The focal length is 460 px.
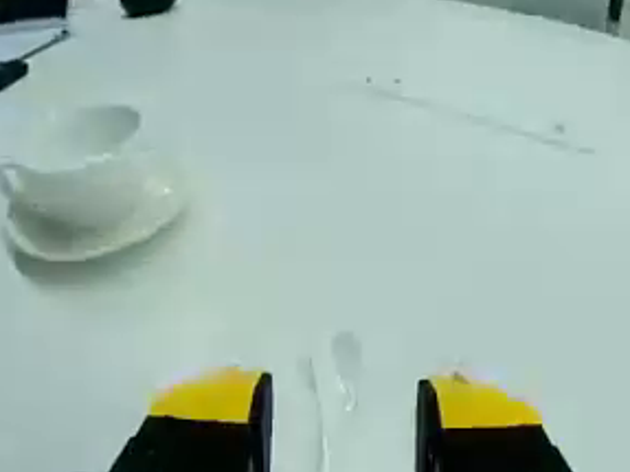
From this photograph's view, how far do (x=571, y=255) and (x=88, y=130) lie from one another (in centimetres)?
36.6

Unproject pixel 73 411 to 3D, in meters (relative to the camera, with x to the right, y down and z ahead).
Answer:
(-0.124, 0.096, 0.206)

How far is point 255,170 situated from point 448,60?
368 mm

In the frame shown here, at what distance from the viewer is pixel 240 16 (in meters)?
0.814

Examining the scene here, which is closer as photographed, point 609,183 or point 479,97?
point 609,183

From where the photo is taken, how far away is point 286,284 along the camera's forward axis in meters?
0.281

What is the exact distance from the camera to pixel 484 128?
16.96 inches

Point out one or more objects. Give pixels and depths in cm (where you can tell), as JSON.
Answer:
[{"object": "clear spoon", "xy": [332, 424]}, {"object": "white cup", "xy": [80, 167], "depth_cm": 25.3}]

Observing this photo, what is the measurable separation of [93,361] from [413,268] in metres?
0.199

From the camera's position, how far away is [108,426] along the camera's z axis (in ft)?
0.663

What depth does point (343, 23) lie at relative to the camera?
752 mm

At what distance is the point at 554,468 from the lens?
0.223ft

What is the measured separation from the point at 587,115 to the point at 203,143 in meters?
0.423

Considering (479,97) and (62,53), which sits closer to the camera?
(479,97)

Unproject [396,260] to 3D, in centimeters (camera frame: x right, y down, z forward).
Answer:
(5.2, 1.6, 29.4)

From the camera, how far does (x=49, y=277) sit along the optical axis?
281 mm

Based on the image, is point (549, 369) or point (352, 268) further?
point (352, 268)

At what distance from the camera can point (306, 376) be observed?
23.0 centimetres
